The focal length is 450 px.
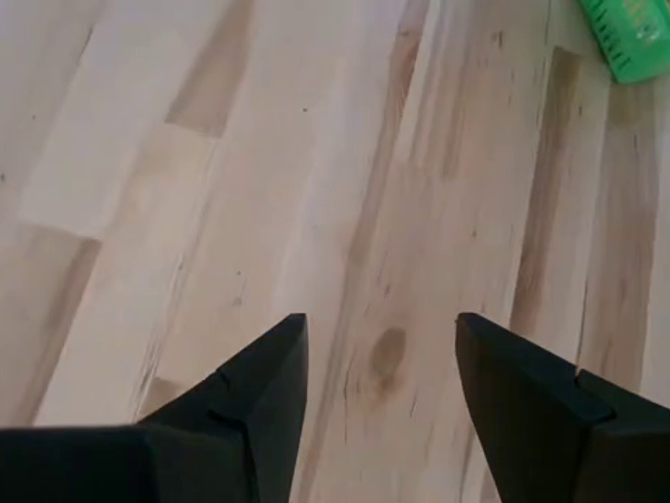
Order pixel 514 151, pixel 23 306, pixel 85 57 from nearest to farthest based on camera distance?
pixel 23 306 < pixel 85 57 < pixel 514 151

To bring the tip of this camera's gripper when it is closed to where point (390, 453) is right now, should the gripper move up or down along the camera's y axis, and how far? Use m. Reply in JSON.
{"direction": "down", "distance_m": 0.085}

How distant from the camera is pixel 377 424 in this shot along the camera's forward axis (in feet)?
0.762

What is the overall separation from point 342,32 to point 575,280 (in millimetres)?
204

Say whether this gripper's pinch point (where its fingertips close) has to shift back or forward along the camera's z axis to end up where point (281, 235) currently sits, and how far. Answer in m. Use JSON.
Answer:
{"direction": "forward", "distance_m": 0.134}

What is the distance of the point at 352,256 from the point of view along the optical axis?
0.810 ft

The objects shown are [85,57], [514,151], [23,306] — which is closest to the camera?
[23,306]

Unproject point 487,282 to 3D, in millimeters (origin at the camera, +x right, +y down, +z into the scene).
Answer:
(88, 18, 256)

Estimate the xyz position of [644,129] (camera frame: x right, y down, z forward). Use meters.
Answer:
(0.207, -0.082, 0.294)

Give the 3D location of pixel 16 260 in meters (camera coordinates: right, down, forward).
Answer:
(-0.153, 0.004, 0.220)

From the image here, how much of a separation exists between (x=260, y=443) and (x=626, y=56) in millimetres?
327

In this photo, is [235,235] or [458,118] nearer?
[235,235]

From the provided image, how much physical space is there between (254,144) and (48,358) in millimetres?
146

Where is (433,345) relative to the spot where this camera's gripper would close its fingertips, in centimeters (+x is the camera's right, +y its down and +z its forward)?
(4.0, 3.3, 13.6)

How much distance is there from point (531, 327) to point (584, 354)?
36 millimetres

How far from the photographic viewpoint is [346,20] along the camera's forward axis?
273mm

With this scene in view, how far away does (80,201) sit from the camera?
0.229 m

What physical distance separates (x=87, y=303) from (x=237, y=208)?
86mm

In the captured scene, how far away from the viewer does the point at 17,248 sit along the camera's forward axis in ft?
0.725

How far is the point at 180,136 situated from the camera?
0.244 m

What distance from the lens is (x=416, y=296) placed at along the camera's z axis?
248 millimetres

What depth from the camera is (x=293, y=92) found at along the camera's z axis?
0.849 ft

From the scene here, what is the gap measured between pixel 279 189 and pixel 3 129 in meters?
0.141

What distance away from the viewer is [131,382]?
21.8 centimetres

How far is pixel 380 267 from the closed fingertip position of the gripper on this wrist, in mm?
140

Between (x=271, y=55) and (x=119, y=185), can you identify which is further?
(x=271, y=55)
